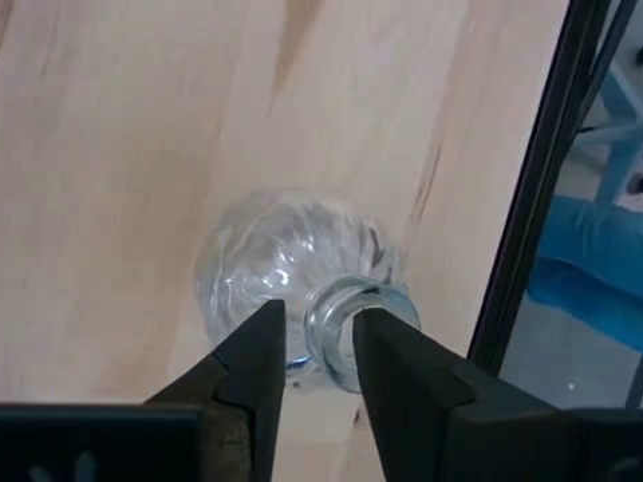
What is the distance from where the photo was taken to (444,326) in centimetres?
20.9

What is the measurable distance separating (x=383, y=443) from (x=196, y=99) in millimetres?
127

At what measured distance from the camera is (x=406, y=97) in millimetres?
183

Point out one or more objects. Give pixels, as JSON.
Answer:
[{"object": "round clear vase", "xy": [255, 261]}]

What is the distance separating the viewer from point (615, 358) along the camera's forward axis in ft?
5.24

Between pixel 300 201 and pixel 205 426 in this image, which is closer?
pixel 205 426

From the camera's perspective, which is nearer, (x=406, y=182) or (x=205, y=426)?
(x=205, y=426)

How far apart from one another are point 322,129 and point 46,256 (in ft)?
0.37

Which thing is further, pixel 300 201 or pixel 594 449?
pixel 300 201

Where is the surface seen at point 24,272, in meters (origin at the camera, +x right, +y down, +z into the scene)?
(-0.104, 0.011, 0.143)

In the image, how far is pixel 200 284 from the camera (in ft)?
0.54

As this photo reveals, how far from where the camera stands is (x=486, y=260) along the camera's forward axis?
0.21m

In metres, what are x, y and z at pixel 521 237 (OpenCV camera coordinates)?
(0.095, -0.002, 0.215)

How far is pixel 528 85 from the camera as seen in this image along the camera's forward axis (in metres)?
0.20

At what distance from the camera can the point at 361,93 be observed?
176 mm

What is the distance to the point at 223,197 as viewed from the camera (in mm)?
163

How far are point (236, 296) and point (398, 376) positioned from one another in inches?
3.57
